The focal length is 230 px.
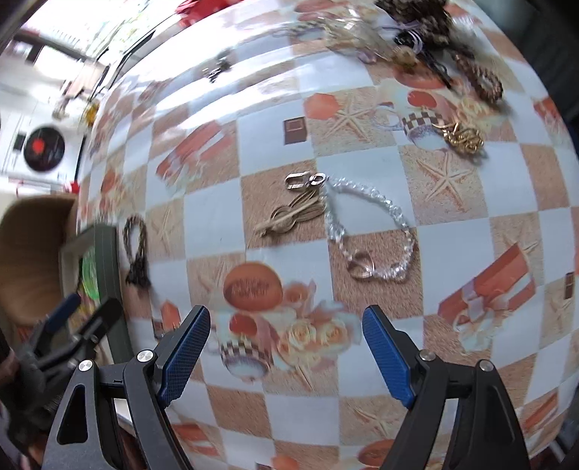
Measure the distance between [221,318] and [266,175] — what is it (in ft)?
0.421

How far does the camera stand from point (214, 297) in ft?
0.628

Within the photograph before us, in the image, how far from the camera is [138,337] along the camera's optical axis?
0.737 ft

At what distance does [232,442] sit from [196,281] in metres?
0.189

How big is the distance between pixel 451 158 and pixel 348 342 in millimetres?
164

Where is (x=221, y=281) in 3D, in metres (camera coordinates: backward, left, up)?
(-0.191, 0.059, -0.040)

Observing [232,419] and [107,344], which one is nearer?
[232,419]

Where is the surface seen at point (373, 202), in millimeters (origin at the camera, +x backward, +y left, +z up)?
(-159, -61, 24)

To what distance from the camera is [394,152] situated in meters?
0.156

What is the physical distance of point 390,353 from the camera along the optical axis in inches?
2.95

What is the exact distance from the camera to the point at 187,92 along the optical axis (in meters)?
0.234

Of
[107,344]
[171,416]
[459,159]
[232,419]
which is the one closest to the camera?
[459,159]

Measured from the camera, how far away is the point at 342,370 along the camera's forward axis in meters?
0.152

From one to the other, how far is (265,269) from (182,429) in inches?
10.02

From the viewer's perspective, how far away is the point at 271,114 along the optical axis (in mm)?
191

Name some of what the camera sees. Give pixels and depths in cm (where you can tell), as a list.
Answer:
- clear bead bracelet (370, 232)
- gold clip (298, 180): 17.8 cm

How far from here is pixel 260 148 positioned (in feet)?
0.626

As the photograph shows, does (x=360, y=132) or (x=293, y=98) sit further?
(x=293, y=98)
